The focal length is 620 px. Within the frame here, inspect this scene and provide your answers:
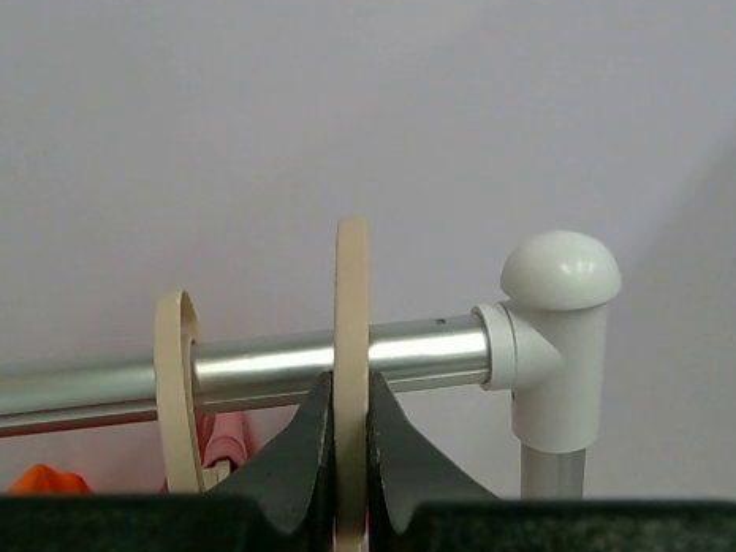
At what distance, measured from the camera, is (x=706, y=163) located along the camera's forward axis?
1.405 feet

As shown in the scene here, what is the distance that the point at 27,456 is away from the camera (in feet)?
1.358

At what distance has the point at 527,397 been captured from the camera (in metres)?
0.178

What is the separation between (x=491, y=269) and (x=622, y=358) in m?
0.139

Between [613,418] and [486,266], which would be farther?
[613,418]

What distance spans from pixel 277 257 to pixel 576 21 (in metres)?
0.230

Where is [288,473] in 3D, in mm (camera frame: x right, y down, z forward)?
(-11, 27, 84)

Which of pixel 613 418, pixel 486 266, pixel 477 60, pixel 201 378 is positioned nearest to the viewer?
pixel 201 378

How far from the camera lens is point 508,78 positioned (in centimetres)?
38.2

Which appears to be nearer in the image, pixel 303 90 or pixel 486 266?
pixel 303 90

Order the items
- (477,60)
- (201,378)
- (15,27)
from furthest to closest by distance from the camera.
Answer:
(477,60) > (15,27) > (201,378)

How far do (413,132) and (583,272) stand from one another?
0.240 m

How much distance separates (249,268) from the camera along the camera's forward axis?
15.52 inches

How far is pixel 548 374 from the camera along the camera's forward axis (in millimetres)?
170

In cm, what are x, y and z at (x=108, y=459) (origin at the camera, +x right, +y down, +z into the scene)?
(-18.4, 13.0, 42.5)

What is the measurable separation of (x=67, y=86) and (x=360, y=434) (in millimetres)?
317

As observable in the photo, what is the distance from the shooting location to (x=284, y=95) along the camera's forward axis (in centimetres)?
36.2

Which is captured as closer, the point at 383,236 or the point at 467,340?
the point at 467,340

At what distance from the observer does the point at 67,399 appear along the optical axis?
6.37 inches

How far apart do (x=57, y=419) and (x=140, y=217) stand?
228 millimetres

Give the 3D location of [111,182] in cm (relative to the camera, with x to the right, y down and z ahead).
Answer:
(-15.0, -5.4, 36.1)

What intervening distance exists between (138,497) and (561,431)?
0.538ft

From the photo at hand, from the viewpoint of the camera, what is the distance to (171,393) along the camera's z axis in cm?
14.4
